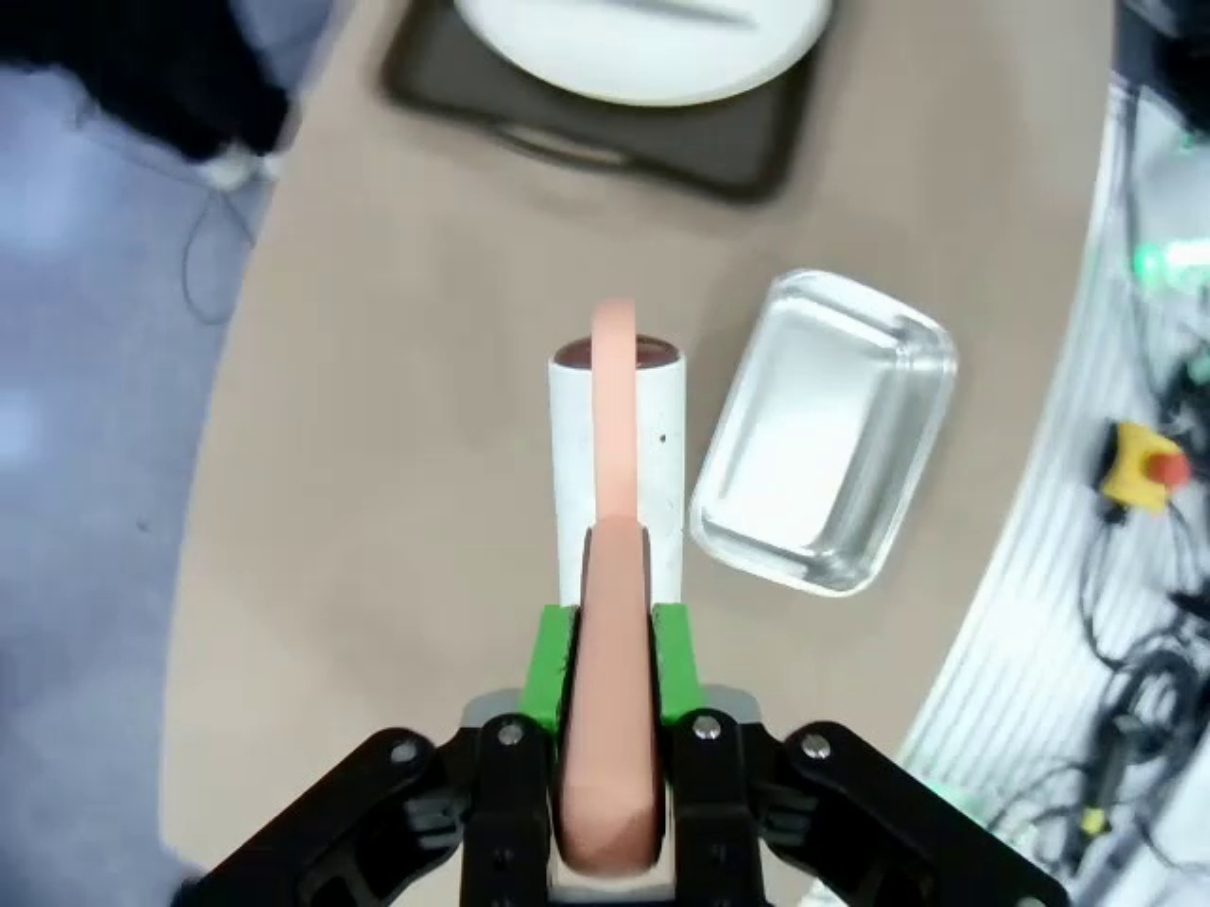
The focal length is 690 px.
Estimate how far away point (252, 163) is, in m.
1.21
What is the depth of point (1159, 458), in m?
0.52
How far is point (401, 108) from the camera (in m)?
0.41
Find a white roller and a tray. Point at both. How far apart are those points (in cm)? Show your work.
White roller: pixel (662, 378), depth ≈ 18.9 cm
Tray: pixel (838, 397), depth ≈ 44.8 cm
Difference in the image plane ≈ 14.5 cm
Depth difference = 44.8 − 18.9 = 25.9 cm
Distance = √(difference in the image plane² + depth difference²) = √(14.5² + 25.9²) = 29.7 cm
